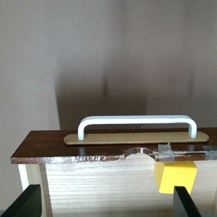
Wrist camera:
- The block at (174, 177) is to the right of the end effector, true? Reply YES or NO.
- YES
- Are the gripper fingertips closer than 6.3 centimetres to the handle at (137, 122)? Reply YES or NO.
- NO
- Does the tray at (100, 196) lie closer than 50 centimetres to the tips of the claw? Reply YES or NO.
- YES
